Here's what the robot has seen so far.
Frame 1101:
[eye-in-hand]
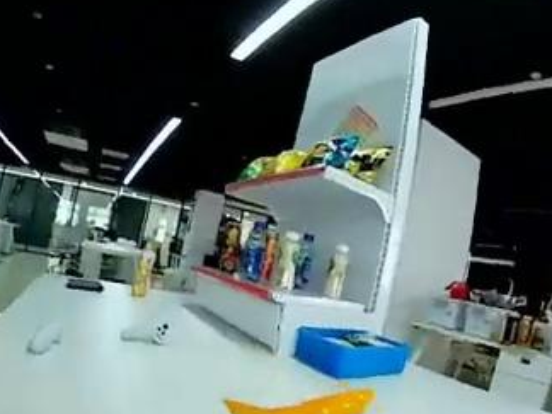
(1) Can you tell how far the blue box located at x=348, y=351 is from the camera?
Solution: 77.2 cm
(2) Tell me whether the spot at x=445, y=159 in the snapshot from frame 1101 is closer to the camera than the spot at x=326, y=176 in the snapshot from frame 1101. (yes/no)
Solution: no
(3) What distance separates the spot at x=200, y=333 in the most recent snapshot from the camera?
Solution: 99.3 cm
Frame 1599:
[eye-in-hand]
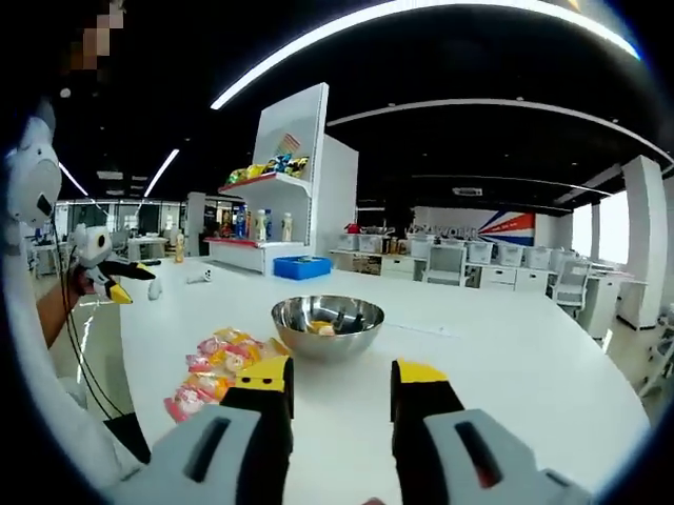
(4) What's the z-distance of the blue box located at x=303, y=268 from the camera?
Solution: 105.0 cm
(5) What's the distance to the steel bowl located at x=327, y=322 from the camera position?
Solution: 45.2 cm
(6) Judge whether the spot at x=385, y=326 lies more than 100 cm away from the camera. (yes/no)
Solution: no
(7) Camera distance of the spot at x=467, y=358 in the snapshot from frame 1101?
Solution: 358.2 cm
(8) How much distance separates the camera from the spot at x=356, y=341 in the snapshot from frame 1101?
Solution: 90.7 cm
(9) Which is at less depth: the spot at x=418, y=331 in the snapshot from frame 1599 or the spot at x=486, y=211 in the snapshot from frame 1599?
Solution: the spot at x=418, y=331 in the snapshot from frame 1599
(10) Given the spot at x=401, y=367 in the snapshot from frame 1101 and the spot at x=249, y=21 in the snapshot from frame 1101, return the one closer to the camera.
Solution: the spot at x=401, y=367 in the snapshot from frame 1101
